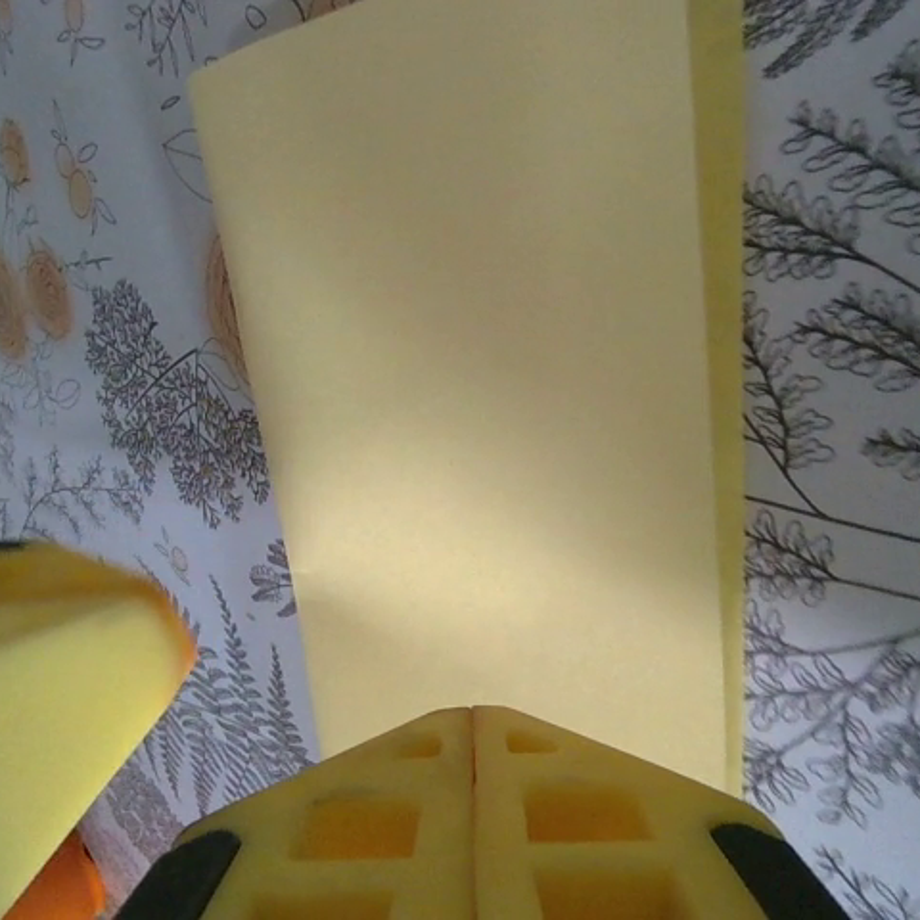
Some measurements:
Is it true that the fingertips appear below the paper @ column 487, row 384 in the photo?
Yes.
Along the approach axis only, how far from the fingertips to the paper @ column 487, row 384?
Around 45 mm forward.
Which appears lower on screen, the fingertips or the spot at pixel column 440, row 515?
In the photo, the fingertips appear lower than the spot at pixel column 440, row 515.
